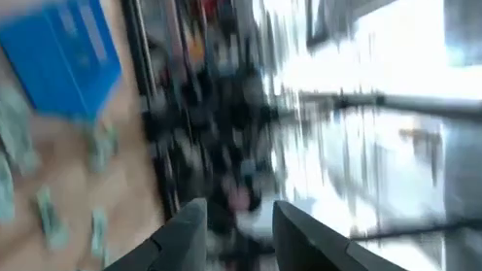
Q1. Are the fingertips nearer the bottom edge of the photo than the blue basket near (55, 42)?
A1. Yes.

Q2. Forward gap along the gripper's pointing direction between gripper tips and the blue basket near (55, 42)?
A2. ~19.4 centimeters.

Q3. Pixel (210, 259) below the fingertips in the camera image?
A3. Yes.

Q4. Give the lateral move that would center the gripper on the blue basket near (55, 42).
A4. 14.9 centimeters left.

